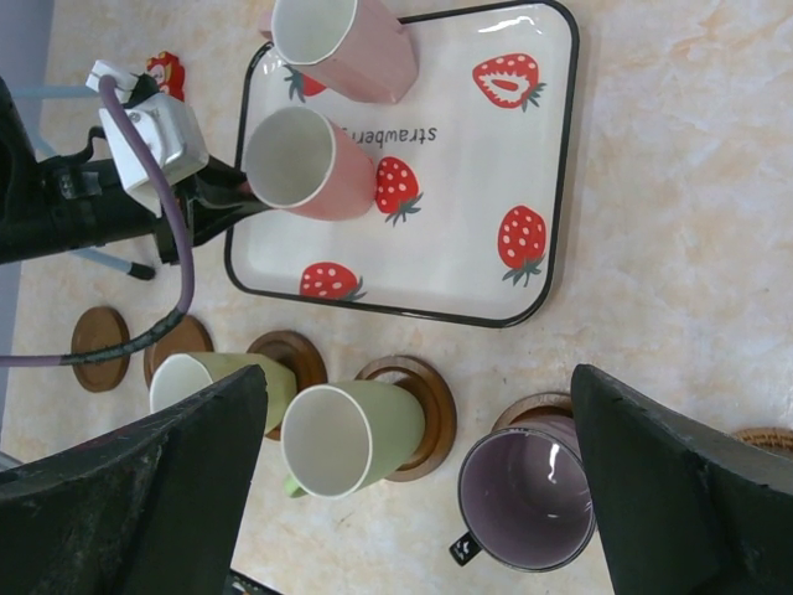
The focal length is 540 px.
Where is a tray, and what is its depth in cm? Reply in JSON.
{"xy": [445, 257], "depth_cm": 46.8}
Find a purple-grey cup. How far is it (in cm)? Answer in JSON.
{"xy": [525, 502], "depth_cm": 40.7}
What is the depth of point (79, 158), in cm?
35.6
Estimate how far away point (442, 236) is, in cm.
47.0
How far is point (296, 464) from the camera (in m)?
0.40
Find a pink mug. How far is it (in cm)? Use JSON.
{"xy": [342, 42], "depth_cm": 38.4}
